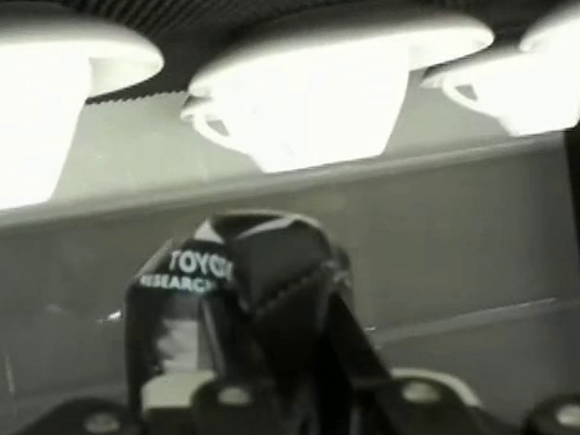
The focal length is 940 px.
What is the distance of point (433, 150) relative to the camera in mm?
605

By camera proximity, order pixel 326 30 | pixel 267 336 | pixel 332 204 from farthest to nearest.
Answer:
pixel 332 204
pixel 326 30
pixel 267 336

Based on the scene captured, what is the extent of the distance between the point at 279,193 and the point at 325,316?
415 millimetres

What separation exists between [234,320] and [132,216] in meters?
0.395

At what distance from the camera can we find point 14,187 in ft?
0.864

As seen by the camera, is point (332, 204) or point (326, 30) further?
point (332, 204)

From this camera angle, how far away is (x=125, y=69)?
27.7 cm

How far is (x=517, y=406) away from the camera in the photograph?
0.631m

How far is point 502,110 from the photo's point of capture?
1.738 ft

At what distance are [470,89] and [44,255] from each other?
0.820 feet

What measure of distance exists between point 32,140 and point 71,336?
0.291 meters

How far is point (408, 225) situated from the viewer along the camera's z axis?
1.972 feet

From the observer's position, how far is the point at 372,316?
0.595m

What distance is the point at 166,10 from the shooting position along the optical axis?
293 millimetres

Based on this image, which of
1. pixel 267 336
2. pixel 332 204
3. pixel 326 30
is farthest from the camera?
pixel 332 204

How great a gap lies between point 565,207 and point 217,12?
15.13 inches

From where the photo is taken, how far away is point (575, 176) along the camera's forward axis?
633mm

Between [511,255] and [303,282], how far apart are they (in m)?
0.487

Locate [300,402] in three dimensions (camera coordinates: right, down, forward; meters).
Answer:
(0.001, 0.030, 0.157)

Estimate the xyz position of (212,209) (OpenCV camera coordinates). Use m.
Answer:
(-0.046, -0.005, 0.557)

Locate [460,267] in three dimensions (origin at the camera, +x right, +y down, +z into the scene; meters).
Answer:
(0.102, 0.031, 0.614)

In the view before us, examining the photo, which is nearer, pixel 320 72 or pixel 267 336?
pixel 267 336
